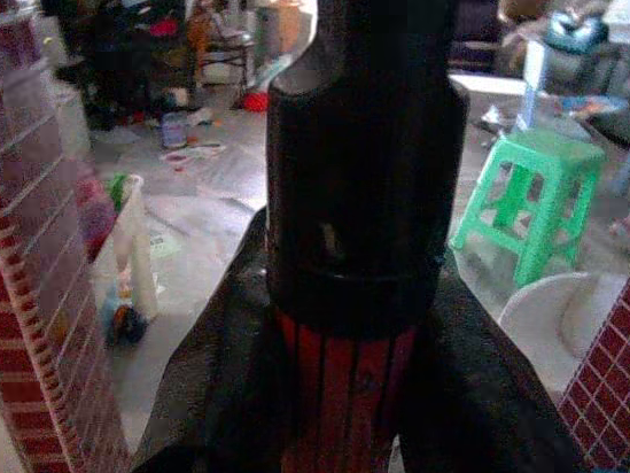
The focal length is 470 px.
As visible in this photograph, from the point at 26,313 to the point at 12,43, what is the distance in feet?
0.84

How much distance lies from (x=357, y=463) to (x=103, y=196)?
867 millimetres

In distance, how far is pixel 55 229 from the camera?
19.91 inches

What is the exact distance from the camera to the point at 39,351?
48.0cm

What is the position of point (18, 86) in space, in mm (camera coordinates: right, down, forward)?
(-275, -139, 424)

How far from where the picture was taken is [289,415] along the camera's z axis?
0.207 ft

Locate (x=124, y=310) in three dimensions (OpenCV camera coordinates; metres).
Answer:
(-0.471, 0.183, 1.141)

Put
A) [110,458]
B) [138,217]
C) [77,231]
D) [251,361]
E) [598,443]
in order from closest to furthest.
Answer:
[251,361], [77,231], [110,458], [598,443], [138,217]

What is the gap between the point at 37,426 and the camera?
1.763 feet

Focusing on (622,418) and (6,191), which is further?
(622,418)

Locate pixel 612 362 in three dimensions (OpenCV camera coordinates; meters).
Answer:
(0.518, 0.219, 0.830)

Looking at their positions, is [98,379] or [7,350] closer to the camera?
[7,350]

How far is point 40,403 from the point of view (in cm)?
51.8

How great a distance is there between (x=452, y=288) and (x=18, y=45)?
49.7 cm

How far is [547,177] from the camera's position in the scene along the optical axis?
53.14 inches

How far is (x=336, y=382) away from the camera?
0.07 meters

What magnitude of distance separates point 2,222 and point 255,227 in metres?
0.41

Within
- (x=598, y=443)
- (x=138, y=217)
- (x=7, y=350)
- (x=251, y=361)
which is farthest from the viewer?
(x=138, y=217)

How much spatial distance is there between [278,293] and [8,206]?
0.43 m

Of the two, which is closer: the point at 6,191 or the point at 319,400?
the point at 319,400

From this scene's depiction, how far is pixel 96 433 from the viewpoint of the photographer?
64.8 cm

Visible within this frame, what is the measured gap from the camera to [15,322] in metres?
0.45
